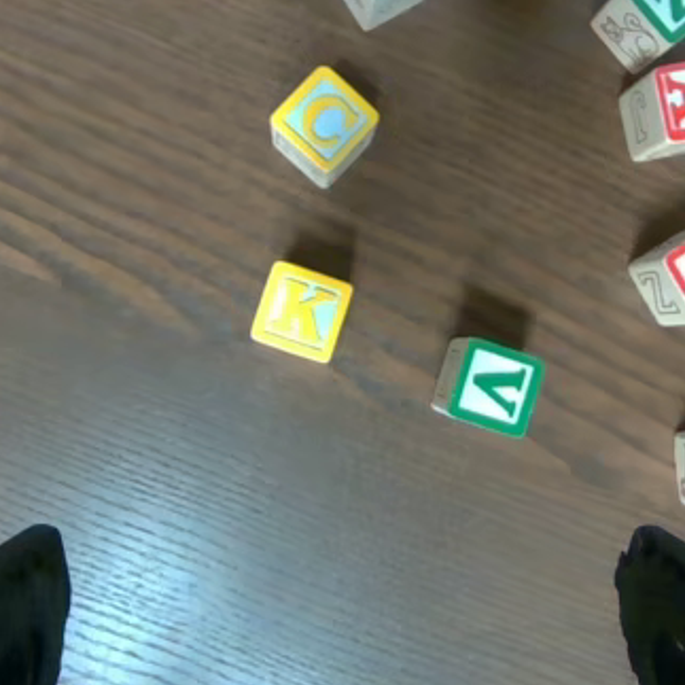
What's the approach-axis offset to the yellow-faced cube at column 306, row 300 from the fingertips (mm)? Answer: Approx. 156 millimetres
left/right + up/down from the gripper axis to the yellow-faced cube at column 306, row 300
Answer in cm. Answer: 1.1 centimetres to the left, 3.0 centimetres down
